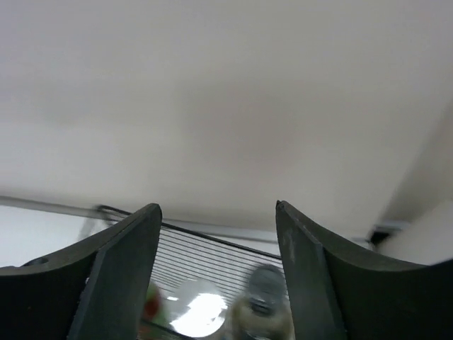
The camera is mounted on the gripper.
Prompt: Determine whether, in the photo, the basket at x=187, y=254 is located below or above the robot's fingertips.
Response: Below.

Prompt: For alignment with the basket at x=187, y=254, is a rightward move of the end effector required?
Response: No.

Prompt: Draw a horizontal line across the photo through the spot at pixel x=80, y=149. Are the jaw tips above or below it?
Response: Below.

